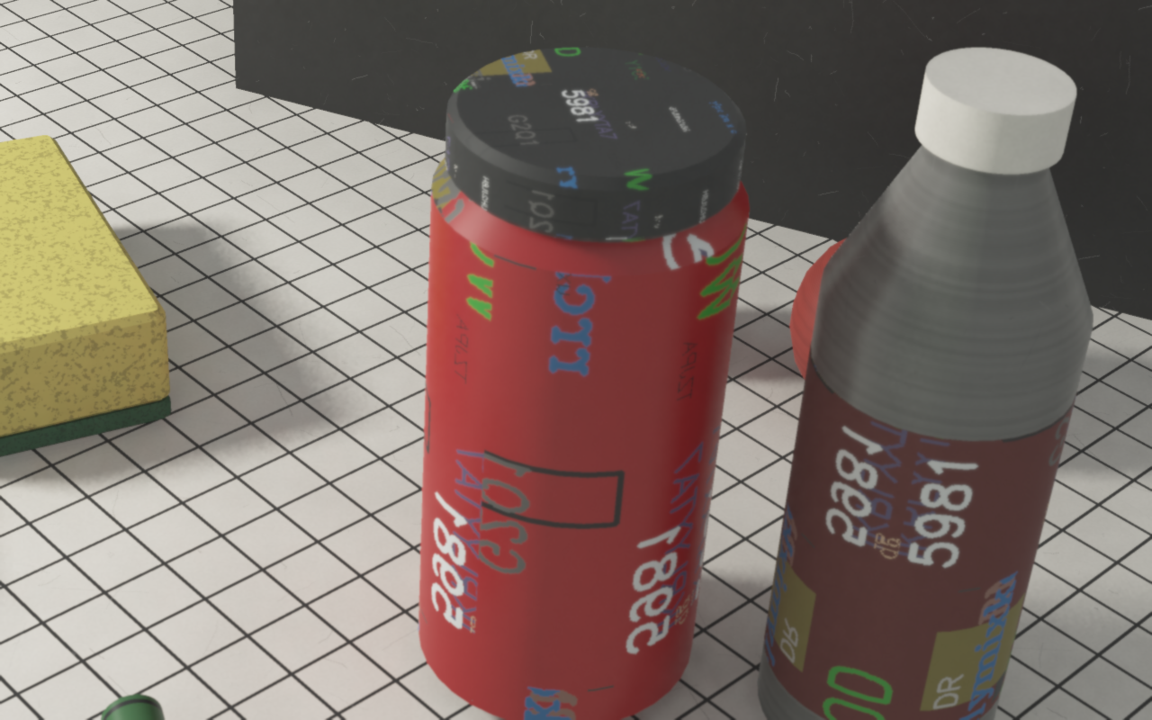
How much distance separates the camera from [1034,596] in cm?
53.0

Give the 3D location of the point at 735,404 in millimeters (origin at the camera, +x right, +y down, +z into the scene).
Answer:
(47, 13, 594)

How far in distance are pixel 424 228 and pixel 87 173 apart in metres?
0.12

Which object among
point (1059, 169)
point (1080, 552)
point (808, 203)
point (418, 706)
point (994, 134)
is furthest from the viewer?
point (808, 203)

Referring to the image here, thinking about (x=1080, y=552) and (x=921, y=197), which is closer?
(x=921, y=197)

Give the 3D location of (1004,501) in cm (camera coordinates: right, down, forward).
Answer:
(9.1, 3.0, 42.5)

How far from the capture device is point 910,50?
2.078 ft

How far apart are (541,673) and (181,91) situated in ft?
1.16

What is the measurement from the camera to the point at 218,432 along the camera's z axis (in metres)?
0.57

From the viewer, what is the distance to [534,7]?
0.68 metres

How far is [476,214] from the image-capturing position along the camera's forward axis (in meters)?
0.41

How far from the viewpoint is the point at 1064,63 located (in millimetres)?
616

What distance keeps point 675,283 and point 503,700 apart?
11.9cm

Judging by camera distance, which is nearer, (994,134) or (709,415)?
(994,134)

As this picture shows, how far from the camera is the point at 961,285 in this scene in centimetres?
40.2

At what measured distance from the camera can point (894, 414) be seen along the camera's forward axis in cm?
41.4

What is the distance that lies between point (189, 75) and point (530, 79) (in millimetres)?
353
